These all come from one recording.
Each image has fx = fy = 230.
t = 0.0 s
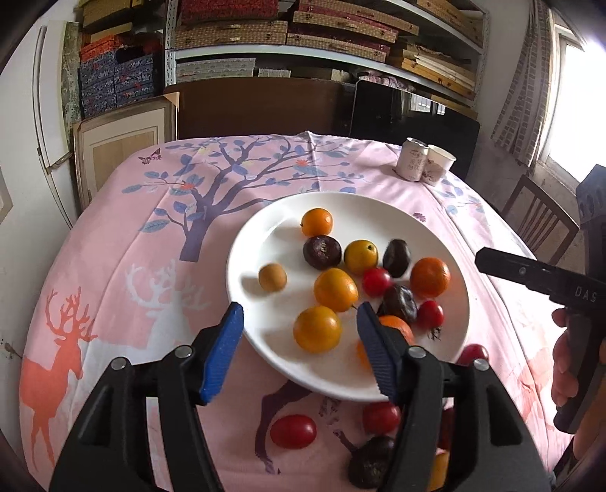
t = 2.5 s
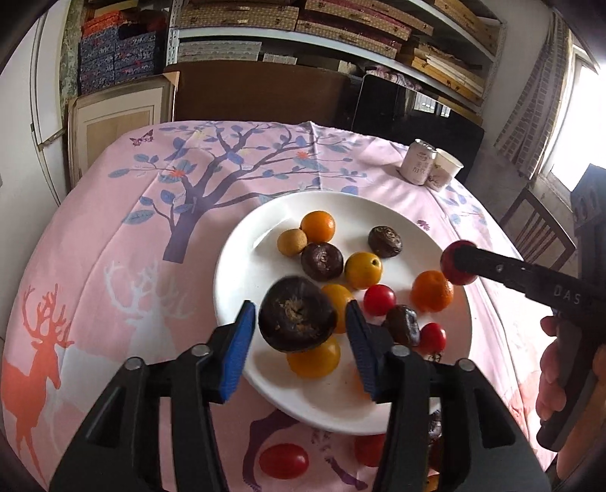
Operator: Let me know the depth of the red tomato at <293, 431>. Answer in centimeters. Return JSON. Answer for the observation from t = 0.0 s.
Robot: {"estimate_cm": 11.9}
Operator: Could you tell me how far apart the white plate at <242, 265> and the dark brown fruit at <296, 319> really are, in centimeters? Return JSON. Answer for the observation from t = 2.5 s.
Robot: {"estimate_cm": 10.7}
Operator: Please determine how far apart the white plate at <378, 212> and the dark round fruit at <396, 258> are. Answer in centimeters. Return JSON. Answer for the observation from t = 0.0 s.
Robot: {"estimate_cm": 9.9}
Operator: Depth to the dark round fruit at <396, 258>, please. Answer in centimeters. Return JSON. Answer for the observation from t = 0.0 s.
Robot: {"estimate_cm": 22.5}
